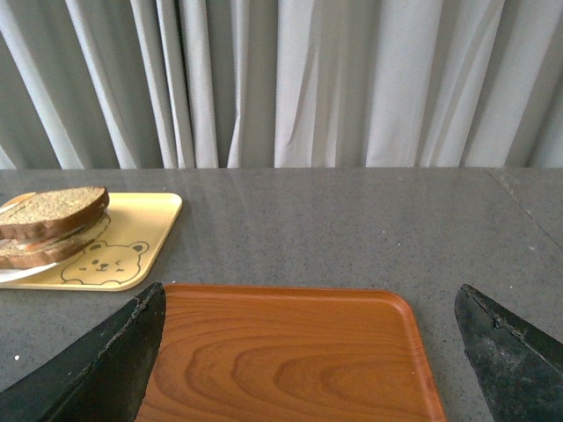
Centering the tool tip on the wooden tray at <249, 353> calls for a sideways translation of 4.1cm to the left.
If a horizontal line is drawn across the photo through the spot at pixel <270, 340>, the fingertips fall above it.
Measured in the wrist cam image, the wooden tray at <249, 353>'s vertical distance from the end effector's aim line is 22.6cm down.
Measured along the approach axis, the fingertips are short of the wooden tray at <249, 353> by 15.7cm.
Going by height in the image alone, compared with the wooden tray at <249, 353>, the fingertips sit higher.
